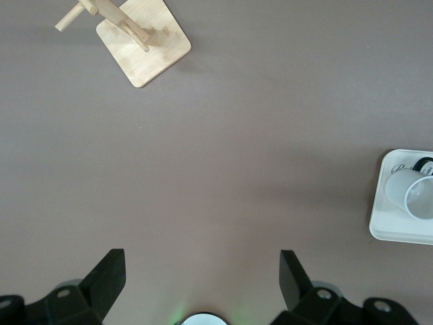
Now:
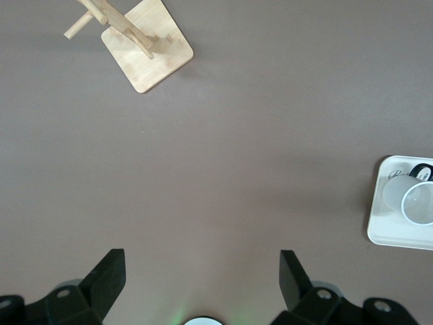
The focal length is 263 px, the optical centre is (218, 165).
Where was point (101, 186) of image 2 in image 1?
[99, 183]
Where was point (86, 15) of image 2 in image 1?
[77, 6]
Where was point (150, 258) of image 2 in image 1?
[150, 256]
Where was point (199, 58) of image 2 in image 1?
[197, 51]
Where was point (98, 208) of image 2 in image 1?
[96, 205]
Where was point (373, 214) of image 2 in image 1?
[375, 210]
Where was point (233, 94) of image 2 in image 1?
[232, 88]
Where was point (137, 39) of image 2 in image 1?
[132, 31]
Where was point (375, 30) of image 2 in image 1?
[378, 19]
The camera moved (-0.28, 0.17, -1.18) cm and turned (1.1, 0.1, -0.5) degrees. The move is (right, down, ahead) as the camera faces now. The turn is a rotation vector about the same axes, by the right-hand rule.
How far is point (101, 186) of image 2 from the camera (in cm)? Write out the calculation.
Match in image 1: (99, 183)
Lens distortion: small
Without the rotation = (99, 183) rotated by (-1.1, -0.1, 0.5) degrees = (98, 187)
Shift in x = 98 - 101 = -3 px, too small to triangulate
Estimated depth ≈ 66.7 cm
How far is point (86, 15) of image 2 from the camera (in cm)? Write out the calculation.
Match in image 1: (77, 6)
Lens distortion: small
Without the rotation = (77, 6) rotated by (-1.1, -0.1, 0.5) degrees = (79, 11)
Shift in x = 79 - 86 = -7 px, too small to triangulate
Estimated depth ≈ 38.1 cm
